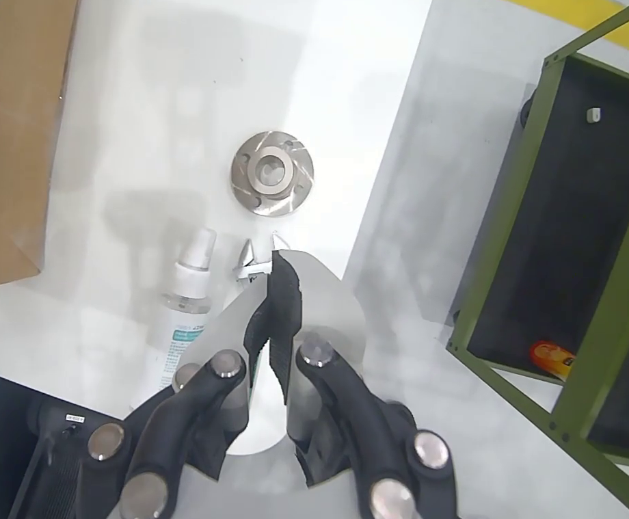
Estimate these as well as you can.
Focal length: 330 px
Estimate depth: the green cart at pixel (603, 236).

I'd say 0.756 m.

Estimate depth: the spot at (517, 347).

I'd say 0.767 m.

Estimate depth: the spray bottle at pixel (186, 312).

I'd say 0.238 m.

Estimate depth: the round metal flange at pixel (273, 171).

I'd say 0.216 m.

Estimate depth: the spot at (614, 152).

I'd say 0.741 m.

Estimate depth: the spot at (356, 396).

I'd say 0.078 m.

